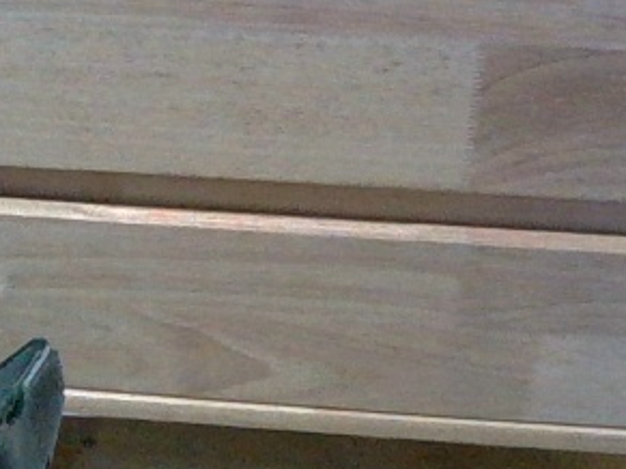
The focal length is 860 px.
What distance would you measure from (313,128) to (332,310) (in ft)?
0.371

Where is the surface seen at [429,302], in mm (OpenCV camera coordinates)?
(63, 36, 467)

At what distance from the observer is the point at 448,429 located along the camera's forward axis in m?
0.521

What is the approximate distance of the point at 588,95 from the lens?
1.286ft

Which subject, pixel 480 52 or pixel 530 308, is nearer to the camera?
pixel 480 52

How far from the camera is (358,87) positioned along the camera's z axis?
400 millimetres

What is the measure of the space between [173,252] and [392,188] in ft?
0.404

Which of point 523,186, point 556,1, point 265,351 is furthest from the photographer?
point 265,351

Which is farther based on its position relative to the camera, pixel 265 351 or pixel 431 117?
pixel 265 351

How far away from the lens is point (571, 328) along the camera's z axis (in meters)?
0.470

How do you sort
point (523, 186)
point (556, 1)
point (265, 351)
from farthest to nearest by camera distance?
1. point (265, 351)
2. point (523, 186)
3. point (556, 1)

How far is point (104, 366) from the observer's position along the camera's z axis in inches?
20.45

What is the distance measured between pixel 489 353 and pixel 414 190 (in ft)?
0.364

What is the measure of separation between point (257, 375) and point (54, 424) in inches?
16.29

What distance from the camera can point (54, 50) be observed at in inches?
15.93

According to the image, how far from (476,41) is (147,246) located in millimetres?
204

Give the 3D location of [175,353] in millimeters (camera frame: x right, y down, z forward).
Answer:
(-80, 70, 508)

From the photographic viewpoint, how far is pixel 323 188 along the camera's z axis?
44.4cm

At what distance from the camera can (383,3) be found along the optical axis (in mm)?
376

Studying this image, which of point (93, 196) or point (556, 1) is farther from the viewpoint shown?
point (93, 196)

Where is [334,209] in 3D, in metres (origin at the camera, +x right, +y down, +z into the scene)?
(0.012, -0.013, 0.453)

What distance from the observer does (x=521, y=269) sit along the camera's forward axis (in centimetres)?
45.0

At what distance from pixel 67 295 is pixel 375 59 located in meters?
0.226
